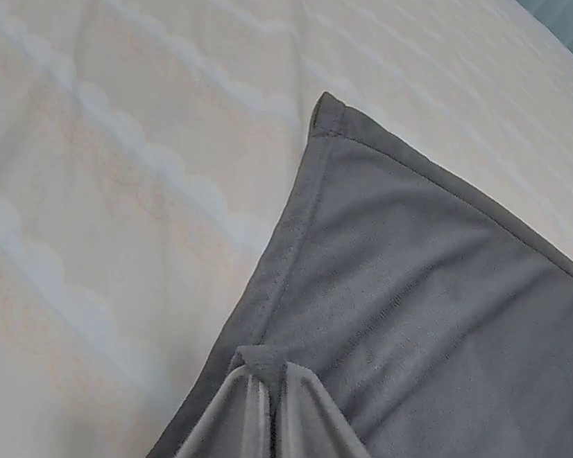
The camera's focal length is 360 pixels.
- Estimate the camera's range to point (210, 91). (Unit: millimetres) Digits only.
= 207
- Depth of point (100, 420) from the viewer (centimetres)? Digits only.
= 11.6
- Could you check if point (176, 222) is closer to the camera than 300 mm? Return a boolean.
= true
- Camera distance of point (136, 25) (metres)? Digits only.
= 0.209
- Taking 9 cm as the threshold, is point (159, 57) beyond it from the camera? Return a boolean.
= true
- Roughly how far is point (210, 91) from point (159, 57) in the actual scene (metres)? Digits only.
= 0.043
